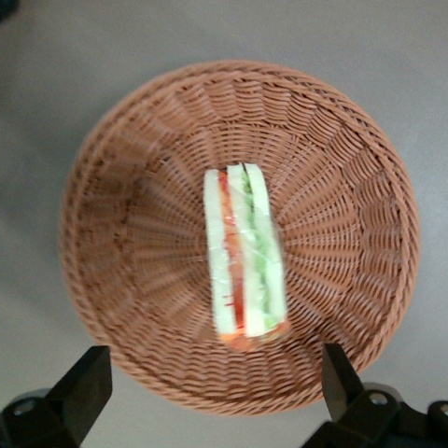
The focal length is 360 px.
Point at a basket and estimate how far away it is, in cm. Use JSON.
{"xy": [131, 308], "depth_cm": 33.3}
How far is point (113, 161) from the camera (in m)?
0.297
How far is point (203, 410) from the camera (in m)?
0.316
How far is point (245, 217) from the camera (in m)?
0.268
